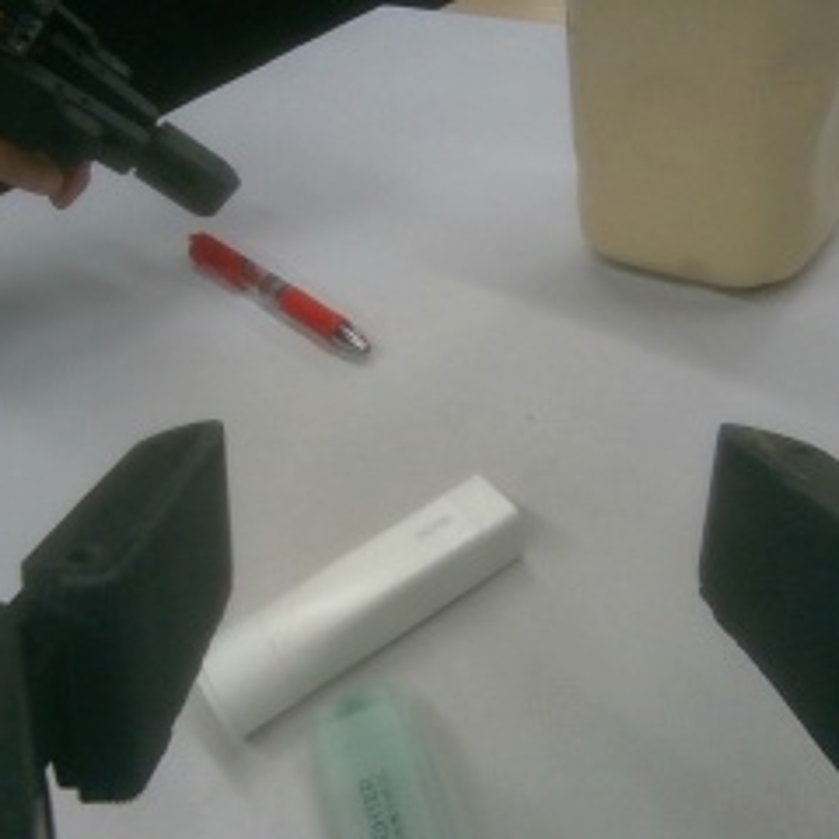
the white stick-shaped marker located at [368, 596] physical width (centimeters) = 2.4
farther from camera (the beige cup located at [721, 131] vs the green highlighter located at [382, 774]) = beige cup
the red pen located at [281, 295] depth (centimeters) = 31.7
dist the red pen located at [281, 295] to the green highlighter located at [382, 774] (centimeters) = 20.7
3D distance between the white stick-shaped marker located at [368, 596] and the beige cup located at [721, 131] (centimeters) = 17.2
